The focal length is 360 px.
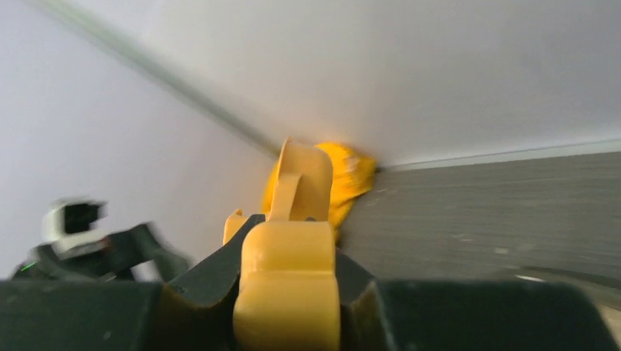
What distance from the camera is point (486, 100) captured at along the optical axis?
557mm

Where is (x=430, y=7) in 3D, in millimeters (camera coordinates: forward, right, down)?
(450, 145, -204)

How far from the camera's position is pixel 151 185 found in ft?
2.89

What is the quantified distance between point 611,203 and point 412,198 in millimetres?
321

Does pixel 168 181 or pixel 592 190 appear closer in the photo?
pixel 592 190

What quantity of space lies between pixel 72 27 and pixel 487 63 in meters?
0.87

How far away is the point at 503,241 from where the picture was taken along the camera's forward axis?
54.5cm

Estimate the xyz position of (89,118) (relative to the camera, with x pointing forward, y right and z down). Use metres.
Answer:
(0.814, -0.517, -0.133)

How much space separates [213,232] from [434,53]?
0.70 m

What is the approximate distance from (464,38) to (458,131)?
21.8cm

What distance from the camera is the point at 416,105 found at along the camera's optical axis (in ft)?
2.08

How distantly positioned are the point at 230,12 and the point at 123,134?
17.14 inches

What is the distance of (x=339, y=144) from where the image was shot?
35.07 inches

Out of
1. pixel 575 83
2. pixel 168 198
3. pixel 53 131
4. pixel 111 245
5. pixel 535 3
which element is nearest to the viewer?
pixel 535 3

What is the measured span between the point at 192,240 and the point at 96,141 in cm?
33.5

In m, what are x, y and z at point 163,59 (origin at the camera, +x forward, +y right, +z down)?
(0.872, -0.361, -0.285)

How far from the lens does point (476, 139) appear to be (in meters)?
0.65

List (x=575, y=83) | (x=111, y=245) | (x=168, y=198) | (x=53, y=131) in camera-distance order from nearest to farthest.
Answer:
(x=111, y=245) < (x=575, y=83) < (x=53, y=131) < (x=168, y=198)

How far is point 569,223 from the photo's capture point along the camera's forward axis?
48.9 cm

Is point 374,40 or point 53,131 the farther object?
point 53,131

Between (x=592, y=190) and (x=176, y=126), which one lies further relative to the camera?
(x=176, y=126)

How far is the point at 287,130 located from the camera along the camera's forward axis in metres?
0.95

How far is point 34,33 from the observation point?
763 mm
